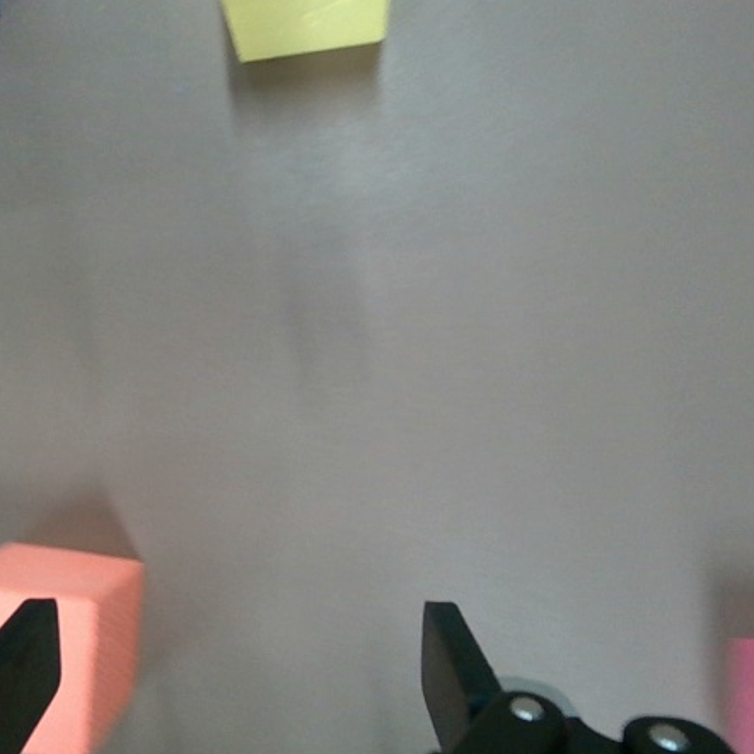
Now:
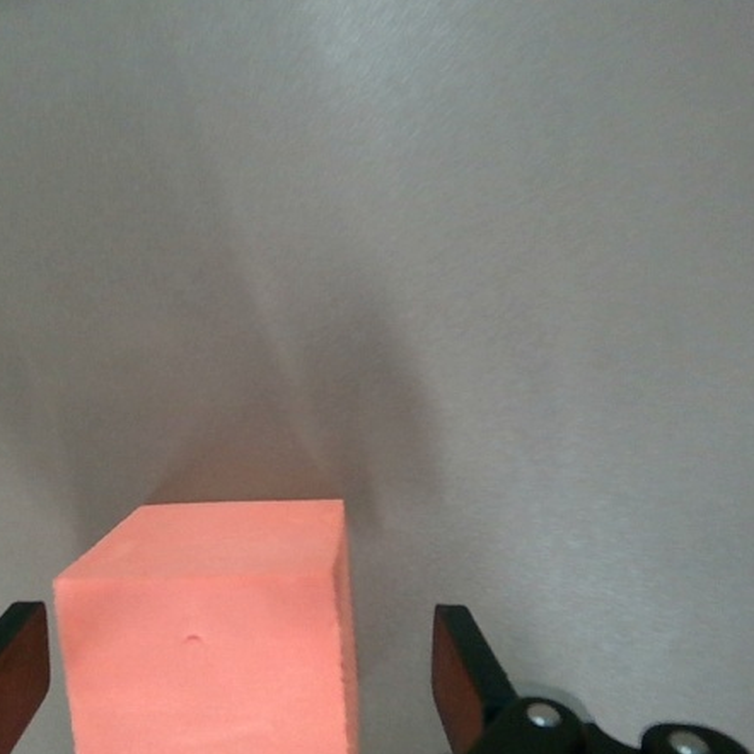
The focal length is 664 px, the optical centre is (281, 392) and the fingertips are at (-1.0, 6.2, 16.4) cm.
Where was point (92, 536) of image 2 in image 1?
out of view
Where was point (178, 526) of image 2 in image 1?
[23, 560]
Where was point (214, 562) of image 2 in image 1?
[33, 585]
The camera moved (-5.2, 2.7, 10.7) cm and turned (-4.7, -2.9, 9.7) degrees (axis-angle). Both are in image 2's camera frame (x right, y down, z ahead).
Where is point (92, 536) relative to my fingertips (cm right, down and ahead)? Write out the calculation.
Match in image 1: out of view, so can't triangulate
Estimated depth ~ 20.6 cm
Right of the camera = (x - centre x) * depth / focal length = (92 - 281) * 20.6 / 664 = -5.9 cm
Down from the camera = (y - centre y) * depth / focal length = (536 - 392) * 20.6 / 664 = 4.5 cm
Offset = (right, down, depth) - fingertips = (-5.9, 4.5, 20.6) - (-1.0, 6.2, 16.4) = (-4.9, -1.7, 4.2) cm
Between the fingers? no
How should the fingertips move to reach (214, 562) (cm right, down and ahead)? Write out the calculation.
Match in image 1: (33, 585)
Lens distortion: small
Corrected for the turn = (33, 585) rotated by (4.7, 2.9, -9.7) degrees = (105, 559)
Disparity in x = 105 - 214 = -109 px
Pixels from centre = 105 - 281 = -176 px
Depth = (focal length * move right - pixels from centre * move ahead) / disparity = (664 * (-5.2) - (-176) * 10.7) / (-109) = (-3452.8 - (-1883.2)) / (-109) = -1569.6 / (-109) = 14.4 cm
Right of the camera = (x - centre x) * depth / focal length = (214 - 281) * 14.4 / 664 = -1.5 cm
Down from the camera = (y - centre y) * depth / focal length = (562 - 392) * 14.4 / 664 = 3.7 cm
Offset = (right, down, depth) - fingertips = (-1.5, 3.7, 14.4) - (-1.0, 6.2, 16.4) = (-0.5, -2.5, -2.0) cm
Between the fingers? no
